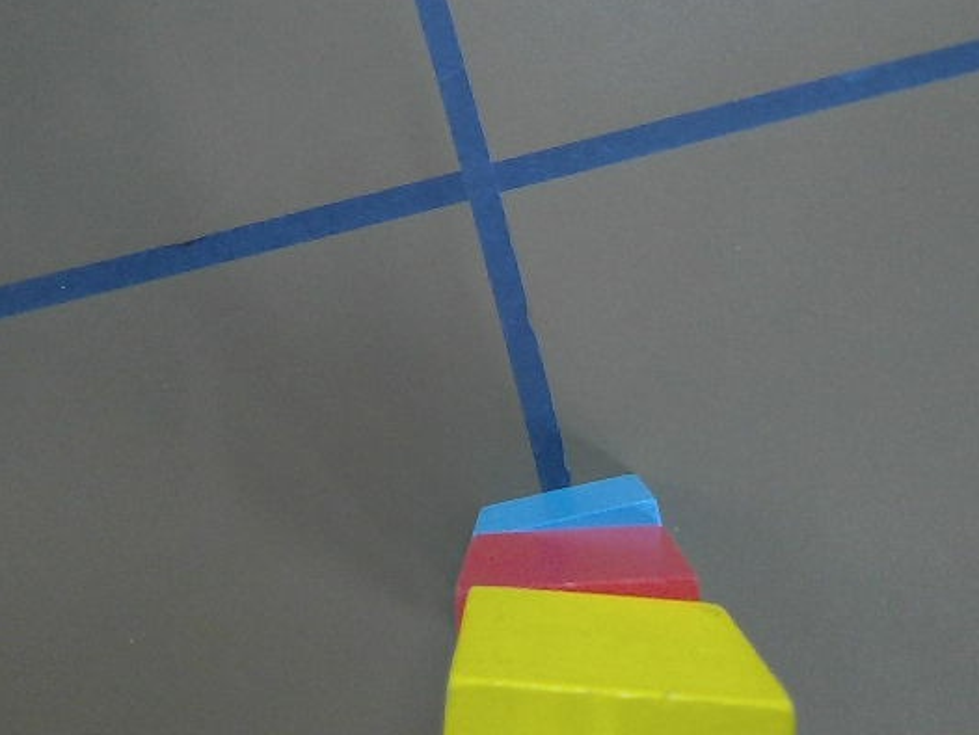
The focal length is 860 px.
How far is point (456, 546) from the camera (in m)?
0.27
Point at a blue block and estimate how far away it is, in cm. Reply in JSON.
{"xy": [620, 501], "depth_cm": 23.3}
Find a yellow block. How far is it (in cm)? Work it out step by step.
Position in the image: (546, 661)
Opposite edges: (453, 660), (762, 660)
Size in the image = 762 - 453 = 309 px
Real size ≈ 5.1 cm
Distance = focal length * real size / size in the image = 860 * 5.1 / 309 = 14.2 cm
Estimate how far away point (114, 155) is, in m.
0.28
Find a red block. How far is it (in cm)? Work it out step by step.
Position in the image: (542, 559)
Opposite edges: (458, 579), (684, 558)
Size in the image = sqrt((684 - 458)^2 + (579 - 558)^2) = 227 px
Real size ≈ 5.2 cm
Distance = focal length * real size / size in the image = 860 * 5.2 / 227 = 19.7 cm
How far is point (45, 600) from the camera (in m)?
0.27
